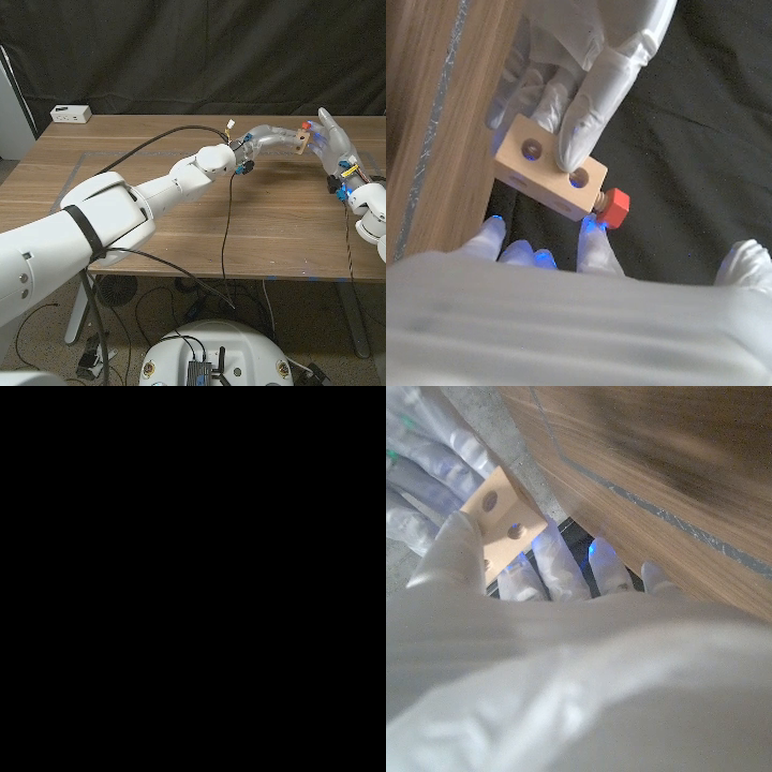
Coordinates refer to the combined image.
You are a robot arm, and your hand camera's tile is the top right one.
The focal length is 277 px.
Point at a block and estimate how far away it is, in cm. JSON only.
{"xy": [547, 171], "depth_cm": 16.2}
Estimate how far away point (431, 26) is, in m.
0.275
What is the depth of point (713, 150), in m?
0.629
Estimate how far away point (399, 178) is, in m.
0.284
